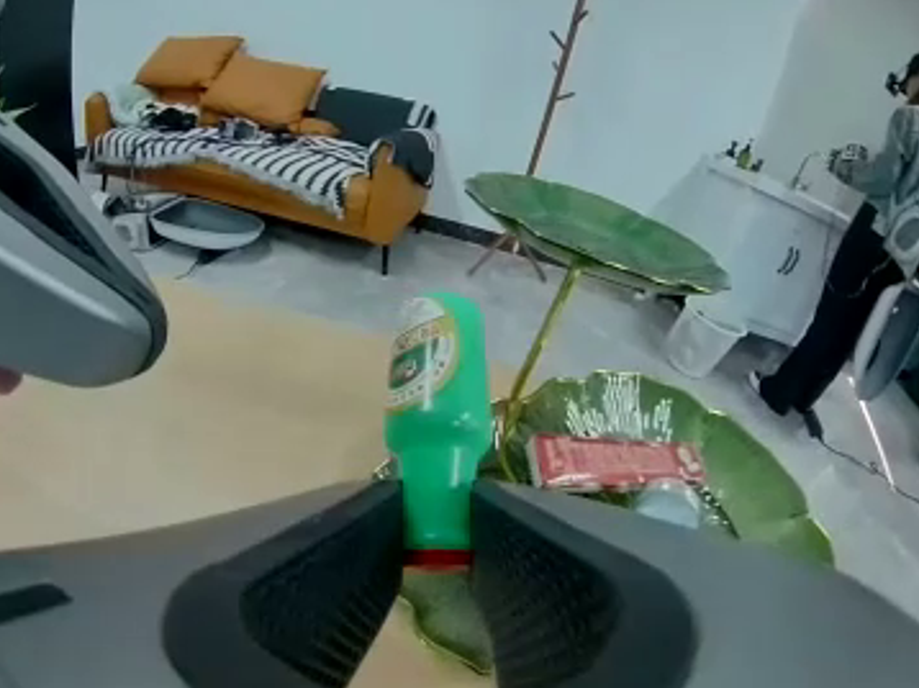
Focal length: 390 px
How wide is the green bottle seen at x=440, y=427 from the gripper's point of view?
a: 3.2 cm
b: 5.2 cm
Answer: a: 3.2 cm
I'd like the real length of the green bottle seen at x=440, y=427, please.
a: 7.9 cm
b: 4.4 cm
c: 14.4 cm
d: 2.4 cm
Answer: a: 7.9 cm
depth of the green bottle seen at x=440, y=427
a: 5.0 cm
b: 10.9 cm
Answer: b: 10.9 cm
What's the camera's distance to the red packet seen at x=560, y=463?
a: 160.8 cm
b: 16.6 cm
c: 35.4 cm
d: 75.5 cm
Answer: b: 16.6 cm
